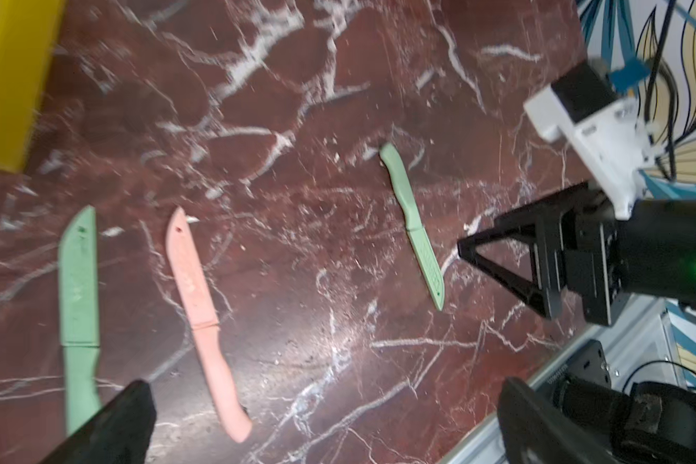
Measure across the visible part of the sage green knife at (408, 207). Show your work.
Real size: about 17.3 cm
Edge pixels: (386, 143), (443, 305)
Size in the image = sqrt((443 - 386)^2 + (305 - 143)^2) = 172 px
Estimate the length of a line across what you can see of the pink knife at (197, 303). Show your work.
Real size: about 16.5 cm
Edge pixels: (171, 219), (241, 441)
Size in the image = sqrt((241 - 171)^2 + (441 - 219)^2) = 233 px
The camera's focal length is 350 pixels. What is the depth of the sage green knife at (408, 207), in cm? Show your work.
Depth = focal length * real size / size in the image = 350 * 17.3 / 172 = 35.2 cm
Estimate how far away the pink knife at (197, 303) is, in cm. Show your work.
Depth = focal length * real size / size in the image = 350 * 16.5 / 233 = 24.8 cm
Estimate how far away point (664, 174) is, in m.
0.559
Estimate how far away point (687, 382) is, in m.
0.615
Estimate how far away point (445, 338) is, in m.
0.379
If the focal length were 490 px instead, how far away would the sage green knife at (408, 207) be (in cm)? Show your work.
Depth = focal length * real size / size in the image = 490 * 17.3 / 172 = 49.3 cm
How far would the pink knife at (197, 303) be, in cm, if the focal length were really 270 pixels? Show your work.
Depth = focal length * real size / size in the image = 270 * 16.5 / 233 = 19.1 cm
